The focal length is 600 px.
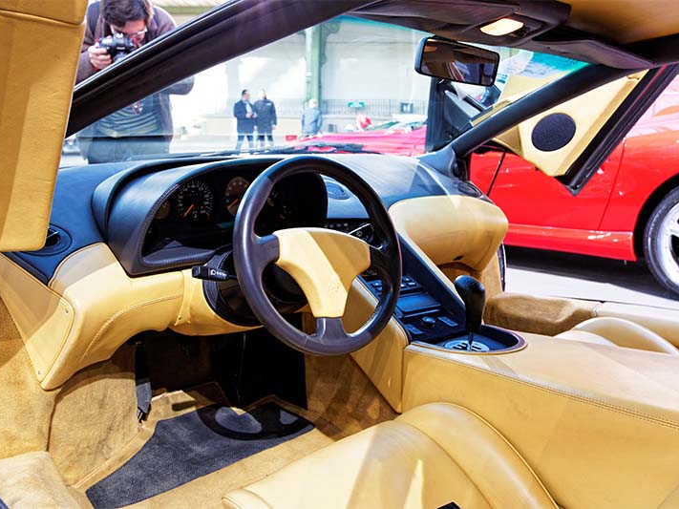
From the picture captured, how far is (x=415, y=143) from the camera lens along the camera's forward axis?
10.8ft

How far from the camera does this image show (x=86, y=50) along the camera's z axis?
1.16 m

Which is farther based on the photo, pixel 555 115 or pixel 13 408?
pixel 555 115

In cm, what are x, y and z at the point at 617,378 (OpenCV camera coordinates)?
(55, 25, 120)

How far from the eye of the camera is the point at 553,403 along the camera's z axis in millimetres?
1173

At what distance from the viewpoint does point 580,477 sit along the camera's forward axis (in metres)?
1.13

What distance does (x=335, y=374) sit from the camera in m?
1.91

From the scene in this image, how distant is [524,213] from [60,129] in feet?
12.3

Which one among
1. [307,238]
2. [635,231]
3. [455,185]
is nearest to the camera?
[307,238]

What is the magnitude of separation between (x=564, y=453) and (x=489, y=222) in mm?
1374

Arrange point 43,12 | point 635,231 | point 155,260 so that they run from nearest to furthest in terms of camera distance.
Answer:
point 43,12
point 155,260
point 635,231

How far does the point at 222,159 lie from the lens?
1.78 m

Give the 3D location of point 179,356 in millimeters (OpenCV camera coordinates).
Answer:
(-580, 369, 2162)

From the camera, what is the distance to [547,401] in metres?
1.18

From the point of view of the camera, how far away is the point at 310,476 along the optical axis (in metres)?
1.04

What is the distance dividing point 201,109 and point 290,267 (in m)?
1.59

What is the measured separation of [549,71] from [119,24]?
1.30m

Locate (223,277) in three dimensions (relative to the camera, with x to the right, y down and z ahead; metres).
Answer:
(-0.27, 0.05, 1.41)

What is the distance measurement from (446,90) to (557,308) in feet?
3.26

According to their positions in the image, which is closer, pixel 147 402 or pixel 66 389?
pixel 66 389

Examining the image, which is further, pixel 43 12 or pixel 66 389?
pixel 66 389

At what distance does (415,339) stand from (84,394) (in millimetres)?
958

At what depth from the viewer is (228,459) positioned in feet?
6.17
